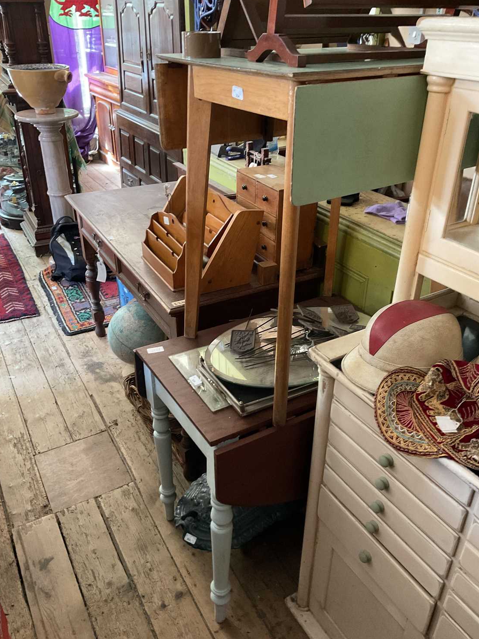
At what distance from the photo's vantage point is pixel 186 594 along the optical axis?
1.89 m

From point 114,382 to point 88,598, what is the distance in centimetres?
128

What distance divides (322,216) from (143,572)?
59.1 inches

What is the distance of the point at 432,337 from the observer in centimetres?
117

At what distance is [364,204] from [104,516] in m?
1.64

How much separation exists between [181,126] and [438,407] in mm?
1148

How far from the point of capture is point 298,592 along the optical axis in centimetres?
179

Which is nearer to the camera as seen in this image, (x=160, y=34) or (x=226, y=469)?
(x=226, y=469)

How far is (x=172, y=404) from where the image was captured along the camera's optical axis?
1.71 m

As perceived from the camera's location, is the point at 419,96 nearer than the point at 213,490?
Yes

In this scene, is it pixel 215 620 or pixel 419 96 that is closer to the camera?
pixel 419 96

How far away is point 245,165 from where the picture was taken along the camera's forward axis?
8.27 feet

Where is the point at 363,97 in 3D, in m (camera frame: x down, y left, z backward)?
(-0.46, -0.25, -1.10)

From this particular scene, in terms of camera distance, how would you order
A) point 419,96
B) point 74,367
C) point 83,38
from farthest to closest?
point 83,38 > point 74,367 > point 419,96

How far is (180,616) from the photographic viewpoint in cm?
183

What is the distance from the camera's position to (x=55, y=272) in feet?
13.4

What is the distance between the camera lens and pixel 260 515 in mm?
2011

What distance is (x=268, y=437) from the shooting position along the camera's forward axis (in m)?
1.49

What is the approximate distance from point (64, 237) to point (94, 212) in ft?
4.85

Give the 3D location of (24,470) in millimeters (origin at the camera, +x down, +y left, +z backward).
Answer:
(679, 967, -2404)

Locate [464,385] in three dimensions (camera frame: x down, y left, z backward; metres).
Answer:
(0.14, -0.47, -1.10)

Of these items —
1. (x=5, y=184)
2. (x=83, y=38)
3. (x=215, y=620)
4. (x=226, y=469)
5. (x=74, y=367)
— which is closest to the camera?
(x=226, y=469)

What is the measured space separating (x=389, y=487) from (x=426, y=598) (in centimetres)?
25
